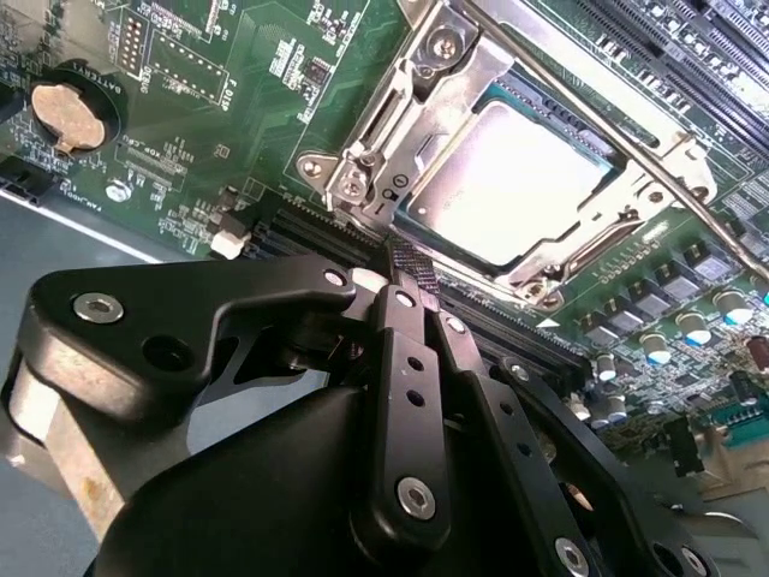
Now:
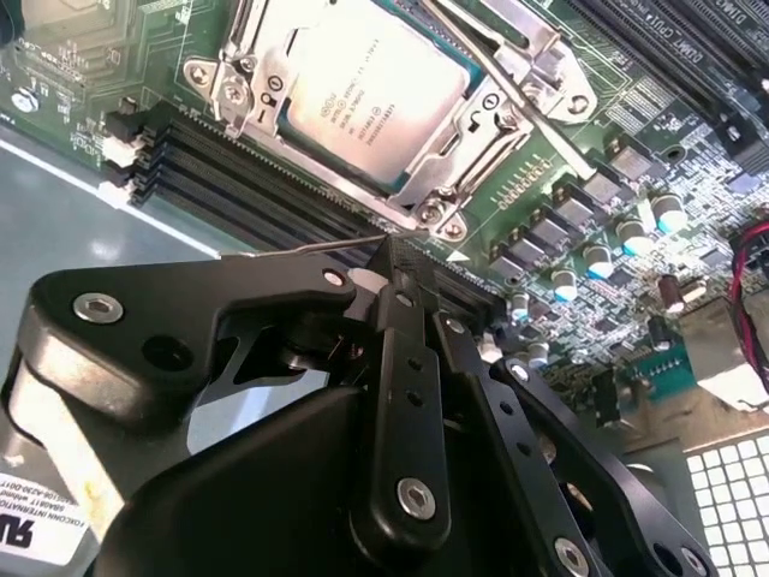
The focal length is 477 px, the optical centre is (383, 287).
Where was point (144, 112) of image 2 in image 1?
[255, 205]
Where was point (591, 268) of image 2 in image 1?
[689, 336]
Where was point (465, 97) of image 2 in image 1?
[594, 192]
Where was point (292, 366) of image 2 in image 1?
on the gripper
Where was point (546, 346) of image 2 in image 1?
[622, 398]
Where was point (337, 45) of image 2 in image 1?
[473, 147]
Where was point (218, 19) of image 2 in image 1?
[341, 120]
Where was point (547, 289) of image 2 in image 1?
[633, 349]
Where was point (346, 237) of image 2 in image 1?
hidden
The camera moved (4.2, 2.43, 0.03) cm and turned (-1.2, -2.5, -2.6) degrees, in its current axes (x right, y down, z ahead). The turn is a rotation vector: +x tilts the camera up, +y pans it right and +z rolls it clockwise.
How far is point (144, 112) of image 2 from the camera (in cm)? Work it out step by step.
Same point in image 1: (255, 205)
Lens distortion: small
Without the rotation = (255, 205) rotated by (1.2, 2.5, 2.6) degrees = (281, 190)
Disparity in x = 281 - 144 = 137 px
Pixels from centre = 281 - 383 = -102 px
Depth = (focal length * move right - pixels from centre * move ahead) / disparity = (477 * 4.2 - (-102) * 0.03) / 137 = (2003.4 - (-3.06)) / 137 = 2006.46 / 137 = 14.6 cm
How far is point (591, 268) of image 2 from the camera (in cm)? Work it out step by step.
Same point in image 1: (689, 336)
Lens distortion: small
Without the rotation = (689, 336) rotated by (1.2, 2.5, 2.6) degrees = (716, 342)
Disparity in x = 716 - 591 = 125 px
Pixels from centre = 716 - 383 = 333 px
Depth = (focal length * move right - pixels from centre * move ahead) / disparity = (477 * 4.2 - 333 * 0.03) / 125 = (2003.4 - 9.99) / 125 = 1993.41 / 125 = 15.9 cm
